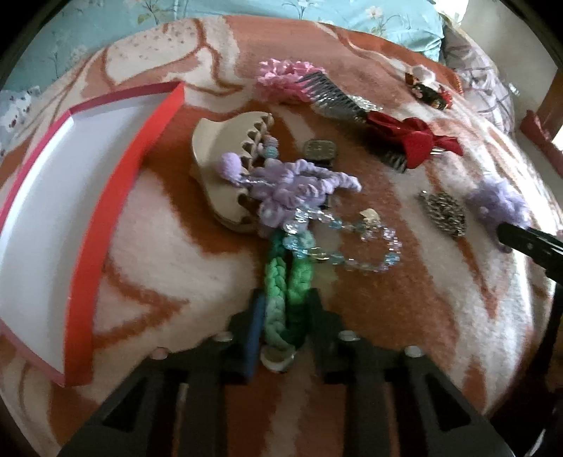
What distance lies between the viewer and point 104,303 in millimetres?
82

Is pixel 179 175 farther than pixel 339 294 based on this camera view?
Yes

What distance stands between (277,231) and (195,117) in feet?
0.457

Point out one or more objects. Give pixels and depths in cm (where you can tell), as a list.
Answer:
- red box (116,196): 9.9 cm
- green braided band (285,299)

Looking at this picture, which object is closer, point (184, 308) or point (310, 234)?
point (184, 308)

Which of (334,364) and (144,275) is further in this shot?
(144,275)

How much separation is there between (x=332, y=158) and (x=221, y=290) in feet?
0.375

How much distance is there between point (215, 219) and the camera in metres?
0.117

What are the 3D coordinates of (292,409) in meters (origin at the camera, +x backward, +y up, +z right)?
(-0.077, -0.076, 0.003)

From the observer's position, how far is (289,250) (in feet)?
0.361

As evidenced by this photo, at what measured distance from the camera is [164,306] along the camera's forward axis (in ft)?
0.297

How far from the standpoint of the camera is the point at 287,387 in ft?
0.271

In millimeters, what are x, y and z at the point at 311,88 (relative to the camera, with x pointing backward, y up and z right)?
(-161, 136, 24)

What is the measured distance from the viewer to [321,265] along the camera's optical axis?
11.3 cm

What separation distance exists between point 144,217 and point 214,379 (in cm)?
9.9

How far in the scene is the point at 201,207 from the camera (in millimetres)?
120

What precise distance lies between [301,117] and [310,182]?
0.099 metres

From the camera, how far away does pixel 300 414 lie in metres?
0.076
